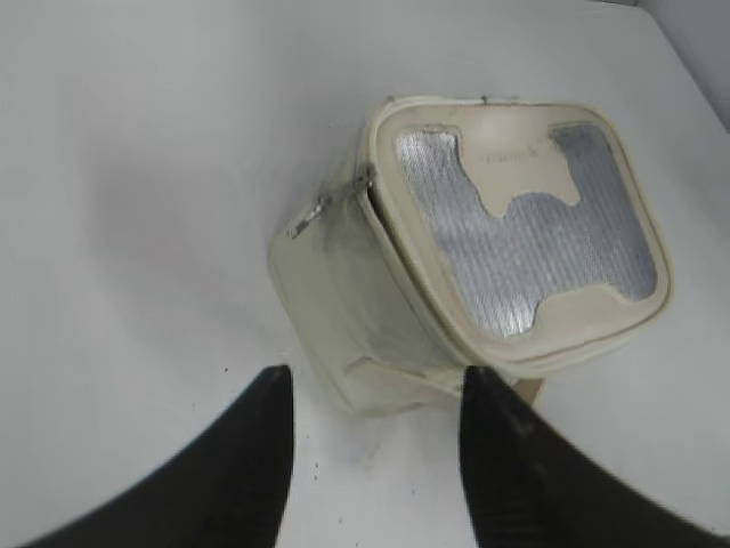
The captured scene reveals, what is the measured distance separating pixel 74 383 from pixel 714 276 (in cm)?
60.0

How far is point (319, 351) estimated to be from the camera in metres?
0.338

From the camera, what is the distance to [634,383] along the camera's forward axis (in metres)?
0.475

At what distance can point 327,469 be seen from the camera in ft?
1.086

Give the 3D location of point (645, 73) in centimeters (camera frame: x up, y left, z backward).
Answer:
(23.1, -35.7, -72.2)

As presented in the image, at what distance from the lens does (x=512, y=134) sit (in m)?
0.315

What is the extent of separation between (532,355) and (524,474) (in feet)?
0.632

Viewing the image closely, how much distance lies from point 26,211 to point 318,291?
16.9cm

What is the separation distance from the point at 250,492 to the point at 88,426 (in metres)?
0.242

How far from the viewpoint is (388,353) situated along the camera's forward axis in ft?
0.930

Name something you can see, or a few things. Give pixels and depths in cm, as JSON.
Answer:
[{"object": "bag", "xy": [343, 297], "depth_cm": 29.3}, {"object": "zipper", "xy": [331, 202], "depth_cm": 27.7}]

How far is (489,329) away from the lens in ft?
0.845

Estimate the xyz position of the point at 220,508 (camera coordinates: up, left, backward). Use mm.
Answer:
(-31, 18, -69)

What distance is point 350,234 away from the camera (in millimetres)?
269

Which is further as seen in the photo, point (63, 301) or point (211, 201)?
point (211, 201)

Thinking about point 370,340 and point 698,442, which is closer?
point 370,340

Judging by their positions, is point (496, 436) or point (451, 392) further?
point (451, 392)

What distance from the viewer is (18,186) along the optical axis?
0.320 meters
